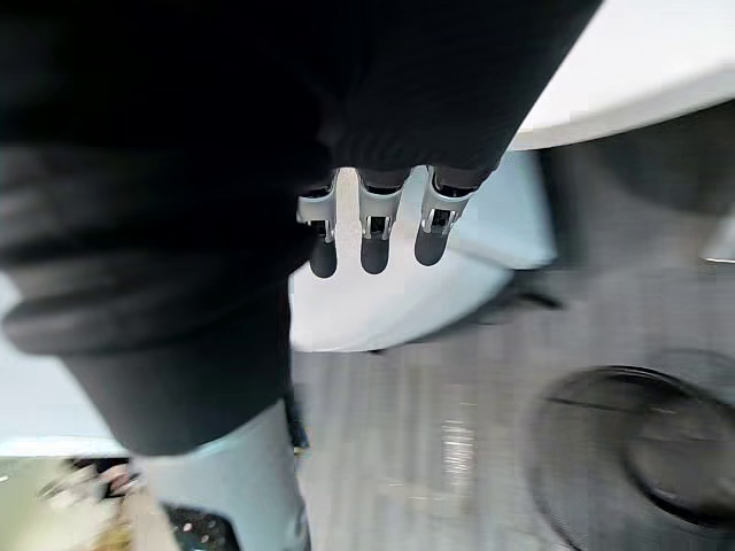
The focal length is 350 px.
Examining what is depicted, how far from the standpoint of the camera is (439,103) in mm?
60

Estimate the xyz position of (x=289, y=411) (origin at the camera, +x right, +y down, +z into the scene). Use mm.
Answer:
(-14, 25, 71)

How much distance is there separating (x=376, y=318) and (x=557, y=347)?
0.36 meters

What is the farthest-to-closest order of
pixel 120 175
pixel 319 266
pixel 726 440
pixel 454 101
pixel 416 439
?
pixel 416 439
pixel 726 440
pixel 319 266
pixel 454 101
pixel 120 175

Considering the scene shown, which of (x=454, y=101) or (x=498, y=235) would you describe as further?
(x=498, y=235)

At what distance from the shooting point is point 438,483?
0.84 metres

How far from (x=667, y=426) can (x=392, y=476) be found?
690 millimetres

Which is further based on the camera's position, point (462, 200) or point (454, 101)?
point (462, 200)

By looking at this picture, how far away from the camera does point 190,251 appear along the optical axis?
46 mm

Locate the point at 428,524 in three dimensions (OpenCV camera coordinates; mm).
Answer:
(172, 572, 842)

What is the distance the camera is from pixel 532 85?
0.204 ft

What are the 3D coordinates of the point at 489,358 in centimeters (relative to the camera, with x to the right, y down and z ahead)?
(30.2, 15.9, 79.3)

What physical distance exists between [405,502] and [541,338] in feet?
1.88

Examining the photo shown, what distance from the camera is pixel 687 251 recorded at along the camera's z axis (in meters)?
0.52

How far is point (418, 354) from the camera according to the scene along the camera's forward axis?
1.00 meters

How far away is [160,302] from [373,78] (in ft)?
0.15

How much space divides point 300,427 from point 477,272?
53.4 centimetres

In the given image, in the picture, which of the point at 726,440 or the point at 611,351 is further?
the point at 611,351

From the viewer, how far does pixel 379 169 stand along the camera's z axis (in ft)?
0.25

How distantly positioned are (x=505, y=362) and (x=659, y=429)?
0.29 meters

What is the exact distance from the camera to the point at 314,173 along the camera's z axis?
0.05 metres

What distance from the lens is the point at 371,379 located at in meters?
1.18

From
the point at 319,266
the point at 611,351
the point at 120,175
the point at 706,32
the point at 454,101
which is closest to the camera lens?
the point at 120,175
